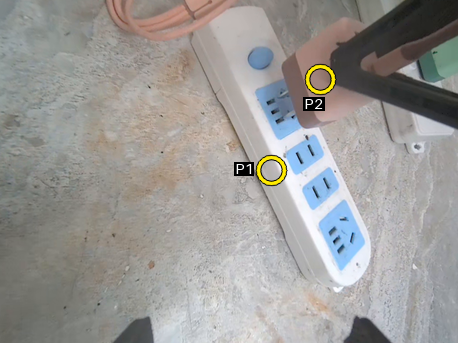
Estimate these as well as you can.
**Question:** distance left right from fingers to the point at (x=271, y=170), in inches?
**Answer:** 0.4 to the right

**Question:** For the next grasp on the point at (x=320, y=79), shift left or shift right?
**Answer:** right

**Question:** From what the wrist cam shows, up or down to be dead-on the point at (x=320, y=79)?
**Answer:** up

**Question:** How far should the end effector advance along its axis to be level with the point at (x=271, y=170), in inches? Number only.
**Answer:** 4.3

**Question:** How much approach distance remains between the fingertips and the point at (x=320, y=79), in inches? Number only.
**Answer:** 4.4

